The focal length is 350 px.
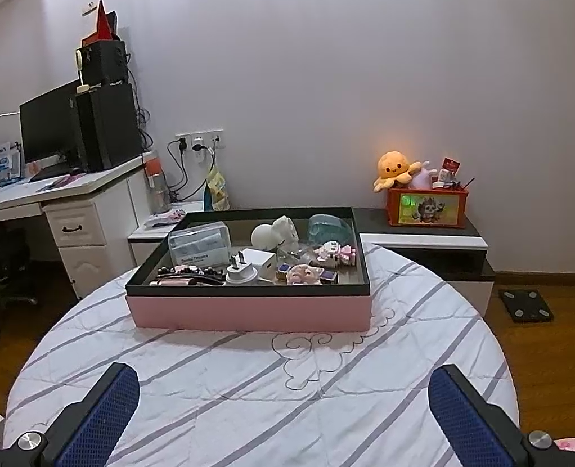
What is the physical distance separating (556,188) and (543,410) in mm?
1086

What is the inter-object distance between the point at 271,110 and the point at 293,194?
0.403 metres

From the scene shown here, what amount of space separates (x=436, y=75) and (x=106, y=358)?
152.5cm

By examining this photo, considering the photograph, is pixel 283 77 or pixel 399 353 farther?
pixel 283 77

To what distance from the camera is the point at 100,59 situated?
3.916 feet

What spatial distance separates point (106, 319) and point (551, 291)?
203.6cm

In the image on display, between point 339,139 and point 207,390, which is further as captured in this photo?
point 339,139

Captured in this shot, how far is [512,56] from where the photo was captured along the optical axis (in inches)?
46.14

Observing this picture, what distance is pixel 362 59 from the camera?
132.6 cm

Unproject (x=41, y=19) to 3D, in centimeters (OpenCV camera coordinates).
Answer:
(-141.6, -132.0, 136.5)

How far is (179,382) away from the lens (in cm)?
30.5

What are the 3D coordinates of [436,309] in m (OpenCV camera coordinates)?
(0.178, 0.087, 0.380)

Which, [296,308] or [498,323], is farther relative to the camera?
[498,323]

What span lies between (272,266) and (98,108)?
1.230 meters

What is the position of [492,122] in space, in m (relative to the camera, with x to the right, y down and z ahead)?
(0.923, -0.524, 1.323)

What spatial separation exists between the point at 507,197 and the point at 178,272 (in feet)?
5.224

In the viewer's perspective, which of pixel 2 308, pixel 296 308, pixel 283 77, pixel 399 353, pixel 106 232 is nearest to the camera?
pixel 399 353

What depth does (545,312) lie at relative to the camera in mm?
1327

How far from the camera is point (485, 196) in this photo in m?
1.463

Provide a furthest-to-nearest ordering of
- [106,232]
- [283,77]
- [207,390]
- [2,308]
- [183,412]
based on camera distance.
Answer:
[2,308]
[283,77]
[106,232]
[207,390]
[183,412]

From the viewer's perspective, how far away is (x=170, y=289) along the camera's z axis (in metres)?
0.366

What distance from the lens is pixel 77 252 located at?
1.277 m

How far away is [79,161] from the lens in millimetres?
1532
